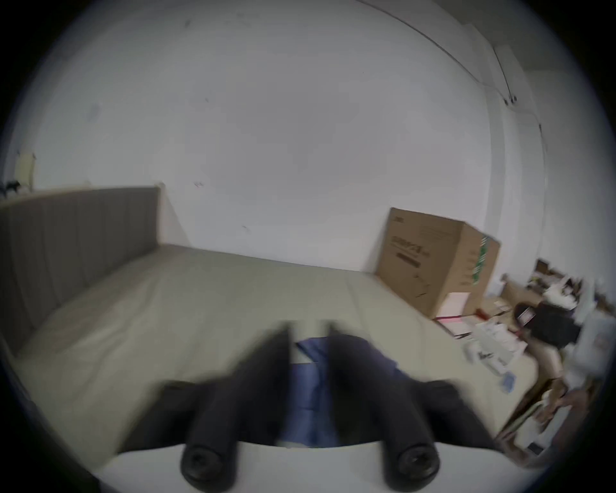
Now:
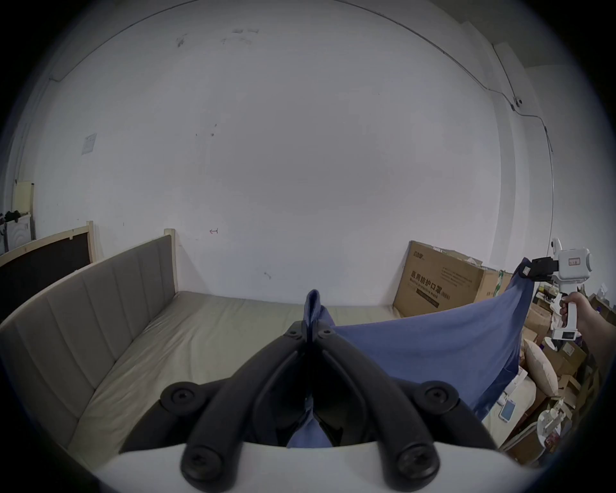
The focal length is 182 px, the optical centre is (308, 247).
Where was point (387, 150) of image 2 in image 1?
[367, 120]
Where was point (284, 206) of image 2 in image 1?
[266, 163]
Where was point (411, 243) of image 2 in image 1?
[392, 209]
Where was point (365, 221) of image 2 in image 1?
[343, 183]
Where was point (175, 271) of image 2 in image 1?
[160, 223]
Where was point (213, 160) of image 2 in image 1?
[206, 123]
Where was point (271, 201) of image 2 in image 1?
[254, 158]
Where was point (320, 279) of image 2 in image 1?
[298, 236]
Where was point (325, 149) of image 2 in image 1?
[307, 115]
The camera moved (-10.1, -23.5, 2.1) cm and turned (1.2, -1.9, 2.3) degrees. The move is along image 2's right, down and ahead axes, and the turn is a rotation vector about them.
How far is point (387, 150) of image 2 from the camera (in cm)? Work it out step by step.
Match in image 1: (367, 120)
Lens distortion: too large to triangulate
Estimated depth: about 97.7 cm
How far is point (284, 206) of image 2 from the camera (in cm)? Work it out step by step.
Match in image 1: (266, 163)
Lens distortion: too large to triangulate
Estimated depth: about 96.7 cm
